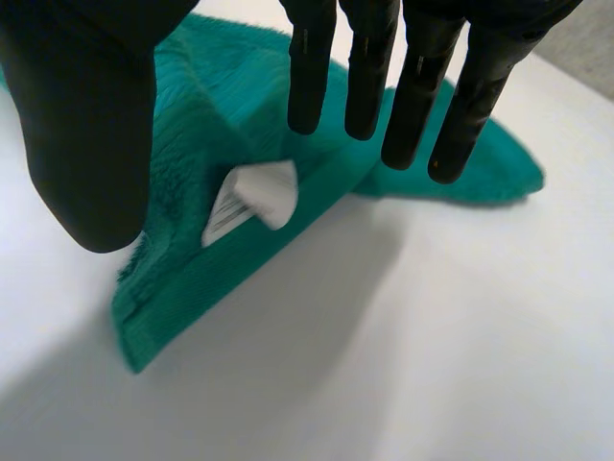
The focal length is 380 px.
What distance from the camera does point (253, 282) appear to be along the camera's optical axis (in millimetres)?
160

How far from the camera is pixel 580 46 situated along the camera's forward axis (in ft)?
1.816

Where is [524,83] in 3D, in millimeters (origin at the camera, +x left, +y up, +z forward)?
(-295, 193, 500)

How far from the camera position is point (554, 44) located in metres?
0.566

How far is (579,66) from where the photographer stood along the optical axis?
568 millimetres

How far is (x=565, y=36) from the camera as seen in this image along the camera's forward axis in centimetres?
55.5

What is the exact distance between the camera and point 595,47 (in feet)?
1.794

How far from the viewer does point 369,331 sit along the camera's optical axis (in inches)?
6.47

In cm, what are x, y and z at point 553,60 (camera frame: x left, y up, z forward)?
(-38.5, 25.8, 57.8)

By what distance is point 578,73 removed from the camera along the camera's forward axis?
0.574 meters

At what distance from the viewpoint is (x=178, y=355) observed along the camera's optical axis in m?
0.136
